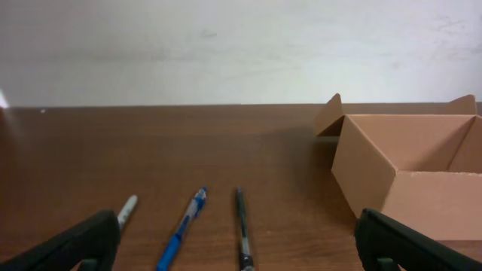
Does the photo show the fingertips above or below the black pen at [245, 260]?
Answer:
Above
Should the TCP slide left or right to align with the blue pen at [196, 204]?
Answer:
Left
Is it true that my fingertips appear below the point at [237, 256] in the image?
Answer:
No
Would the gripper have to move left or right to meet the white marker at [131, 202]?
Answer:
Left
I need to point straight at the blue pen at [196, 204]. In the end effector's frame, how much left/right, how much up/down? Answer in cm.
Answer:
Left: 5.9 centimetres / down: 14.9 centimetres
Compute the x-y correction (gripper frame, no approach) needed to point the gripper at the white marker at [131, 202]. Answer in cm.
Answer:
Left: 14.5 centimetres / down: 14.7 centimetres
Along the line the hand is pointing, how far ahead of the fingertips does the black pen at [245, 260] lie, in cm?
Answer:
10.0 centimetres
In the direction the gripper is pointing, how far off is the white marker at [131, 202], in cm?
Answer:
17.9 centimetres
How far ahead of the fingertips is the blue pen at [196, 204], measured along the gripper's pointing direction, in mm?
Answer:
178 millimetres
